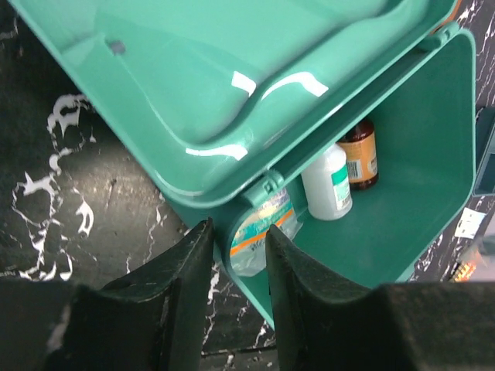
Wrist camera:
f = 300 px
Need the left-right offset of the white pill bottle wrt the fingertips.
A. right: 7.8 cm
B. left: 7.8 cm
A

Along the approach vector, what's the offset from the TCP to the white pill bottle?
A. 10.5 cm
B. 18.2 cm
A

